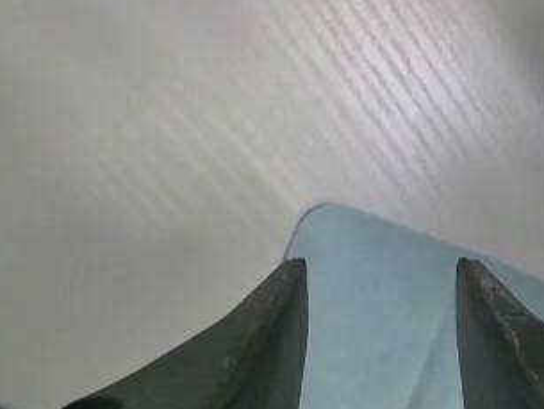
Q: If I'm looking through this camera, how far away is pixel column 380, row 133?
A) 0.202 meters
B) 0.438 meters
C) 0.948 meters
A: A) 0.202 meters
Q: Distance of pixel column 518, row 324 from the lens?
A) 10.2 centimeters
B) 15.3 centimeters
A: A) 10.2 centimeters
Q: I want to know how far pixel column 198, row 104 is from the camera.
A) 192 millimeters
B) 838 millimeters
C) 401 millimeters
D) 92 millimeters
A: A) 192 millimeters
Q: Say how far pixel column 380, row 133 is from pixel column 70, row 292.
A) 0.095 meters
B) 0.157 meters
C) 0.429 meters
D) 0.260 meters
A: A) 0.095 meters
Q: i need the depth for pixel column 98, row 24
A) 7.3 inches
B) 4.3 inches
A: A) 7.3 inches
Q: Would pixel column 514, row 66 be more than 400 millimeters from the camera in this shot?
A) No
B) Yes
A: A) No
